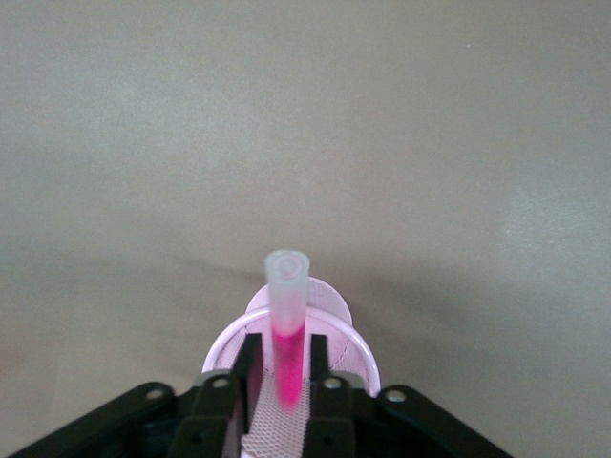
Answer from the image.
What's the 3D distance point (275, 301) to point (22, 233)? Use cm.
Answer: Somewhere around 23 cm.
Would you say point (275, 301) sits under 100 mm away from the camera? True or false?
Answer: False.
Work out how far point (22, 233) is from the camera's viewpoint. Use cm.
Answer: About 27 cm from the camera.
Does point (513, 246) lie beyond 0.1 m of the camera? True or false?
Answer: True.
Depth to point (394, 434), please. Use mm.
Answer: Roughly 104 mm.
